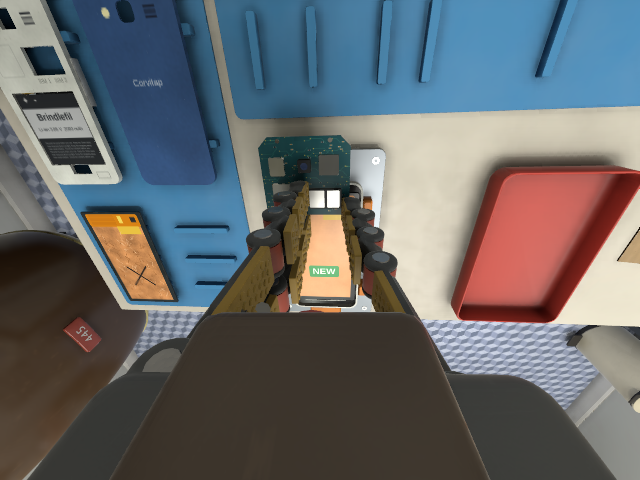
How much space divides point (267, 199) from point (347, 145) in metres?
0.07

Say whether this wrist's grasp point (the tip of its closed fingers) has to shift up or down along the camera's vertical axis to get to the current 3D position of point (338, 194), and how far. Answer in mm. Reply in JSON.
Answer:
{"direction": "up", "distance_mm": 19}

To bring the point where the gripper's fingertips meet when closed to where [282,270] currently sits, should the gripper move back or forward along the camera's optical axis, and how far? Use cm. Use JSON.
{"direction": "back", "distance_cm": 5.8}

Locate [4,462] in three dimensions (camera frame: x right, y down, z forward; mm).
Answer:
(-425, 300, 328)

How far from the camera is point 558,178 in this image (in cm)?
20.2

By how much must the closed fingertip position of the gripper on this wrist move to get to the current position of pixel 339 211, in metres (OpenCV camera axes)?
(0.011, -0.008, 0.019)

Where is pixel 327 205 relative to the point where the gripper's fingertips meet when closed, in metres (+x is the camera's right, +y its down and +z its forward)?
(0.002, -0.012, 0.013)

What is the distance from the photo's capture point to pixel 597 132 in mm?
186

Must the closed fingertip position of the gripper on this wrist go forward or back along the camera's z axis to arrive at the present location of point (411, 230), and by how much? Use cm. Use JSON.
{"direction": "forward", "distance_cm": 7.0}

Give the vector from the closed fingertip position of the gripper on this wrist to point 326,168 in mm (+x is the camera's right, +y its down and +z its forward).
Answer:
(1, -36, 1)

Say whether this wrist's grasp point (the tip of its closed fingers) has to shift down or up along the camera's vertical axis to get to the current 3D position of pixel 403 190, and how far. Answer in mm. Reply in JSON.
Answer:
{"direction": "up", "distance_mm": 31}

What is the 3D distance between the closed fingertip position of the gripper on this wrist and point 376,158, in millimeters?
74

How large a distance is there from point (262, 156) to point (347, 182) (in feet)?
0.21

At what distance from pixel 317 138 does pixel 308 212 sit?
5.4cm

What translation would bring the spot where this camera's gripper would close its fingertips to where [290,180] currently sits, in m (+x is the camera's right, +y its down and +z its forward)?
(-0.025, -0.030, 0.009)

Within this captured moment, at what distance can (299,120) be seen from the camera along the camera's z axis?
0.20 meters

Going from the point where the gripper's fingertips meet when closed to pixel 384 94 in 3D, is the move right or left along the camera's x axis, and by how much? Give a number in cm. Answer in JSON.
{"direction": "right", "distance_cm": 4.5}

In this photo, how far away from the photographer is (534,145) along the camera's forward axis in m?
0.19

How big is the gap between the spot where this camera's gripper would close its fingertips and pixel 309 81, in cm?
10.2

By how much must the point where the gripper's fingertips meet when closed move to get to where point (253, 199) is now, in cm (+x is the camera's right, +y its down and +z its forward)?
(-6.8, -2.5, 6.6)
